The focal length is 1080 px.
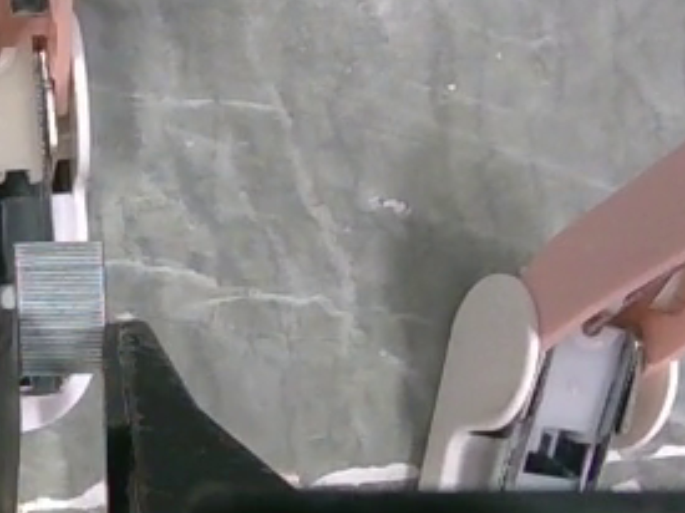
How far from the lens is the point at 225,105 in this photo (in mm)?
182

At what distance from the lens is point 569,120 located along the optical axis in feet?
0.669

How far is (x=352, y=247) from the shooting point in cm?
19.3

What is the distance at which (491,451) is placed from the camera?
0.641ft

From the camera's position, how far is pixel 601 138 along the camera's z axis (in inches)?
8.14

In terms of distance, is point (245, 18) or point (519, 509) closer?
point (519, 509)

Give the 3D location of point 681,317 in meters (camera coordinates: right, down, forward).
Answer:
(0.050, 0.009, 0.182)

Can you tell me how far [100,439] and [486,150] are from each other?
0.277 feet

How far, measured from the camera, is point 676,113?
0.211 meters

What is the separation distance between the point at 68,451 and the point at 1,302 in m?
0.034

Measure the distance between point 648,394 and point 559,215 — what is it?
35 millimetres

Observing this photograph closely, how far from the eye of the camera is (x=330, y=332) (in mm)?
194

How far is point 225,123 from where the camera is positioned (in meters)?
0.183

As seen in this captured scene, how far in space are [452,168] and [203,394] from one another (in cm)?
5.9

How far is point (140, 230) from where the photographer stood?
0.180 meters

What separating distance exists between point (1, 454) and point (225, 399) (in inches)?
3.26

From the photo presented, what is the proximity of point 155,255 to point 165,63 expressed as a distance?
0.106 feet

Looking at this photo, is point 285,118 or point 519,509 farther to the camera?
point 285,118

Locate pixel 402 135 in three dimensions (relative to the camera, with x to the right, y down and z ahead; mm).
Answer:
(9, -21, 194)

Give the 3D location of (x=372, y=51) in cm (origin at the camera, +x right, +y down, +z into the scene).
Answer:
(0.4, -3.5, 19.0)
